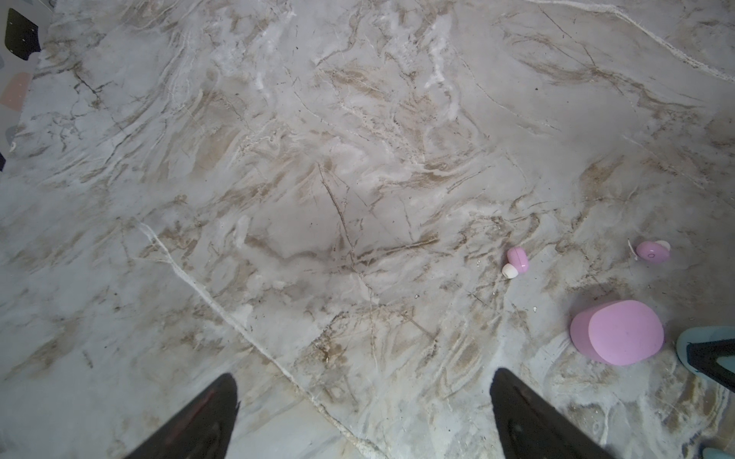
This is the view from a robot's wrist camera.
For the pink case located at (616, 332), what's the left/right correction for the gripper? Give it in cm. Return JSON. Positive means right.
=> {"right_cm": 19.6}
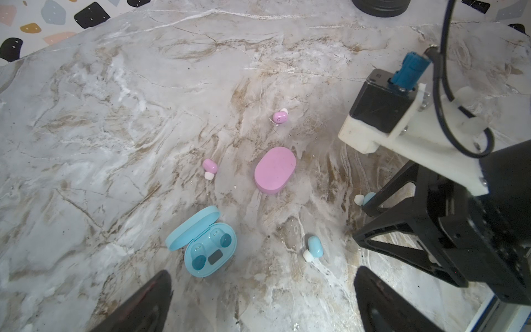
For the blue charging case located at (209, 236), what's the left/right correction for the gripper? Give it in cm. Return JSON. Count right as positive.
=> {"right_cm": -5.7}
